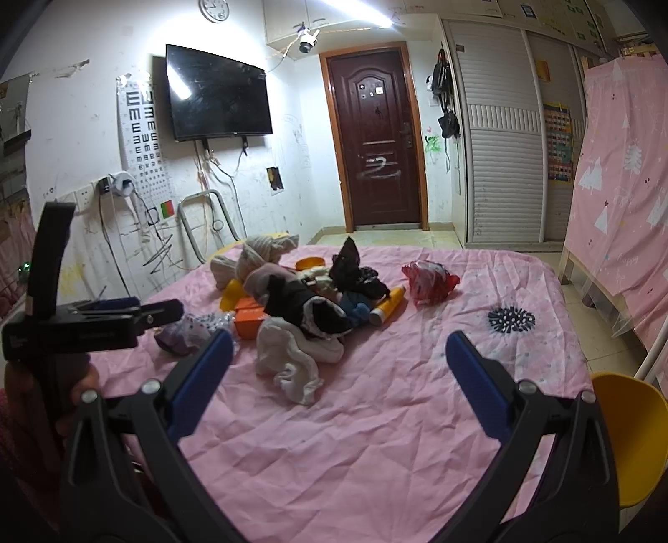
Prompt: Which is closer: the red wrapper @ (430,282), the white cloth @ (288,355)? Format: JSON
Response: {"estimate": "white cloth"}

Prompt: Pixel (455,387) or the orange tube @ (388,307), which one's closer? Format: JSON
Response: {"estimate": "pixel (455,387)"}

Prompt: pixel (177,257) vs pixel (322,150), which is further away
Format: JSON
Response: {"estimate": "pixel (322,150)"}

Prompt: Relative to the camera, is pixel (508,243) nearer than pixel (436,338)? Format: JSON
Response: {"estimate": false}

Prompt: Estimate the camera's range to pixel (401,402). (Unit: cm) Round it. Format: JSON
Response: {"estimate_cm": 16}

